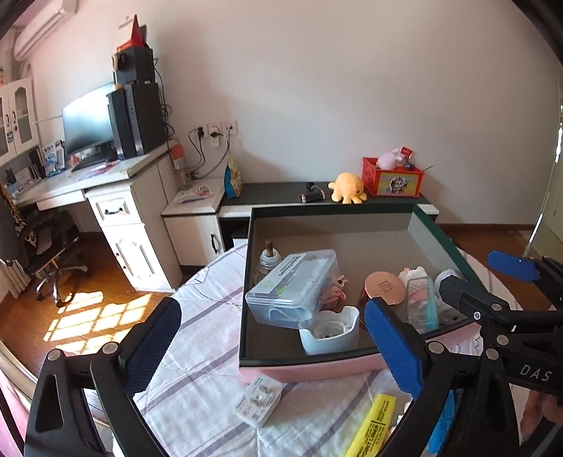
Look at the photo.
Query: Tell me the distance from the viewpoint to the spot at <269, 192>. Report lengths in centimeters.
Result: 124.7
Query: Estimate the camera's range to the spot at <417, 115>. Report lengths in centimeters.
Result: 112.3
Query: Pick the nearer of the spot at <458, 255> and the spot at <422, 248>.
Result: spot at <458, 255>
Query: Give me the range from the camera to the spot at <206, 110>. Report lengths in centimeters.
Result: 111.7
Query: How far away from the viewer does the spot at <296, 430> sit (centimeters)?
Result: 14.0
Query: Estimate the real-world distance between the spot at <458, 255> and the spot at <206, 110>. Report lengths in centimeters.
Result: 129.6
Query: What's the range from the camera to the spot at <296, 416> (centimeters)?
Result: 15.3
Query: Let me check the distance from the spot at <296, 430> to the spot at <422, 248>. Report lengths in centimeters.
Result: 32.3
